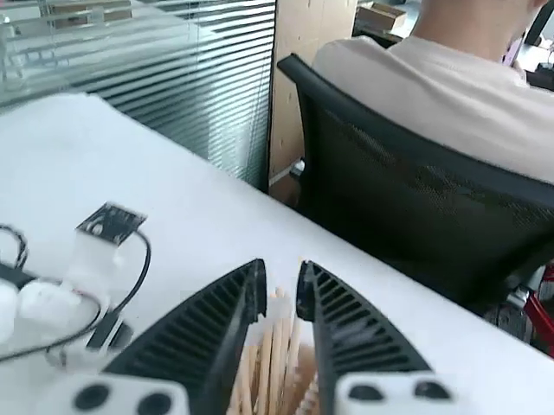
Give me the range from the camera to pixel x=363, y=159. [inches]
22.5 in
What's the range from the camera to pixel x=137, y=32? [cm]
83.7 cm
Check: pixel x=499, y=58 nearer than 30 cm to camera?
nope
